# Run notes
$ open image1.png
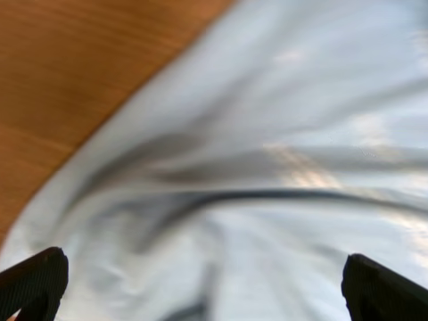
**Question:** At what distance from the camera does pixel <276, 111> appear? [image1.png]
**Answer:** 0.192 metres

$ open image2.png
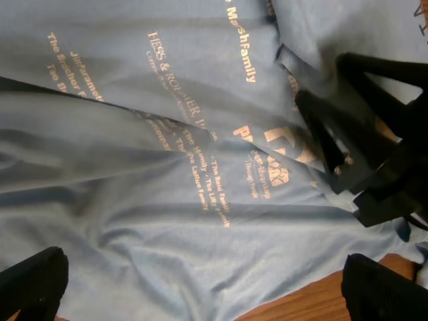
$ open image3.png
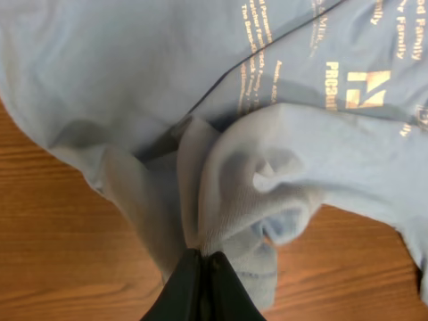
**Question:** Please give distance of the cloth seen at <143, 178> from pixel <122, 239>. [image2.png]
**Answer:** 0.059 metres

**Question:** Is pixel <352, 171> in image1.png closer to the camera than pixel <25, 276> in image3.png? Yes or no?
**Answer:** yes

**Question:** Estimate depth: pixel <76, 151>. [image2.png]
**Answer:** 0.211 metres

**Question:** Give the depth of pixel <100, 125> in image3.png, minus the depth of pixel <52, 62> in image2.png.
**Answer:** 0.086 metres

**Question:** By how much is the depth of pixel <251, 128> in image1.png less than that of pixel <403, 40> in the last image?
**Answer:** 0.090 metres

